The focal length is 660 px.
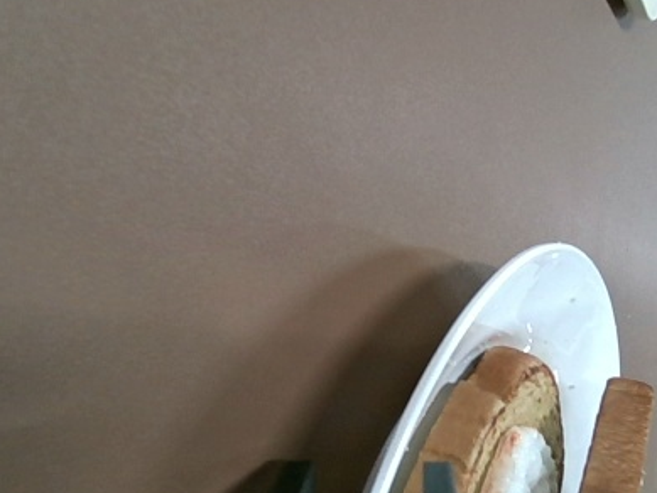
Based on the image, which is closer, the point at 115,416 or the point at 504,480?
the point at 115,416

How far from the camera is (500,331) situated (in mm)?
223

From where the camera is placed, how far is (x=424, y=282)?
0.680 ft

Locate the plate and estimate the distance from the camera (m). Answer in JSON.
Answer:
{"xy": [573, 314], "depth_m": 0.247}

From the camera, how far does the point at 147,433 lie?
130 millimetres

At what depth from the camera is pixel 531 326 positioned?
9.26 inches

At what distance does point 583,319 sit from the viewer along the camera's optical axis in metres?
0.253

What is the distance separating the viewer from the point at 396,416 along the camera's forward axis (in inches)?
7.94

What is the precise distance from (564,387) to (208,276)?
7.37 inches

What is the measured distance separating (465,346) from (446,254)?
0.033 meters

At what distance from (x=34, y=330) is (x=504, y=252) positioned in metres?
0.187

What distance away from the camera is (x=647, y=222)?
0.455 m

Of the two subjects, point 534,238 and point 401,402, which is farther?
point 534,238

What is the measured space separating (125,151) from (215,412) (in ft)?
0.190

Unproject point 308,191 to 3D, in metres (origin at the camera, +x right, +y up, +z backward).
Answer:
(-0.004, 0.013, -0.160)

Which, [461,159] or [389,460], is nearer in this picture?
[389,460]

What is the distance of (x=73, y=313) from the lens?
0.116m

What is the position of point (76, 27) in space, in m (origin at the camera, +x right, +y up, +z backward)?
(-0.040, 0.035, -0.112)
